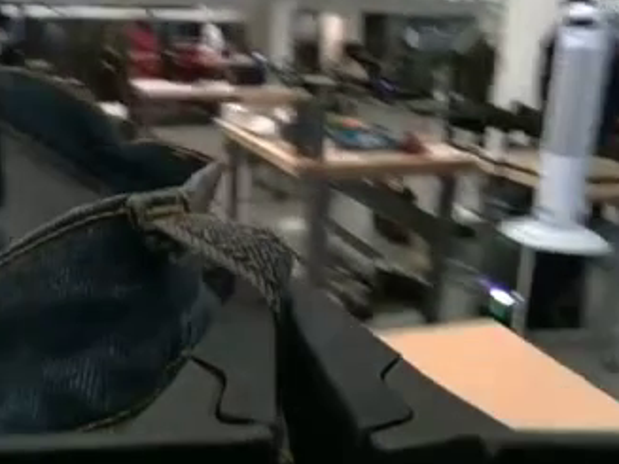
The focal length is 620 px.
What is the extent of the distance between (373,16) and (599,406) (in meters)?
4.141

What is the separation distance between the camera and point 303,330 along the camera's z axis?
0.280 feet

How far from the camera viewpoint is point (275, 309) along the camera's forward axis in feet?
0.301

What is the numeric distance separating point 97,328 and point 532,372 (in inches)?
52.99

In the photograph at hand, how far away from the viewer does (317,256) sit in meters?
2.587

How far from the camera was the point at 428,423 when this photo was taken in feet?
0.209

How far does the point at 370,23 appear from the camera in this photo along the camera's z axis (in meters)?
4.871

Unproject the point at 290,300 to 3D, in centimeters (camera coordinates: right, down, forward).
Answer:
(-0.3, 1.0, 9.6)

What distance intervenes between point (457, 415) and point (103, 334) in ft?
0.313

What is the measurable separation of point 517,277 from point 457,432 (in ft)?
10.012

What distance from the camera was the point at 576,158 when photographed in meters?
2.706

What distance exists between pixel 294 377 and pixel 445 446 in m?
0.036

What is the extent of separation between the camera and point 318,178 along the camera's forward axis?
243.3cm

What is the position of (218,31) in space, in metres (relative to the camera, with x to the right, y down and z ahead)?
(-0.723, -1.585, 4.738)

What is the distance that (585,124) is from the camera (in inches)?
105.09

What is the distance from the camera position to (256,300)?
9.4 centimetres

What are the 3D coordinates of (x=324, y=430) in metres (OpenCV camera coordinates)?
(0.002, 0.024, 0.076)
